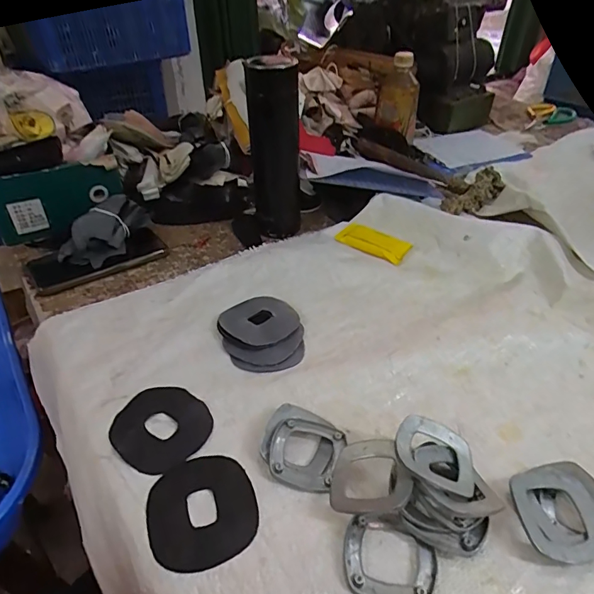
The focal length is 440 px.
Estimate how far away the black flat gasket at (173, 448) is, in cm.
38.1
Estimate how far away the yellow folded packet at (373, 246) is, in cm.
61.1
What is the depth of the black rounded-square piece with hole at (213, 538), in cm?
32.8
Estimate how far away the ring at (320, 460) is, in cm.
36.4
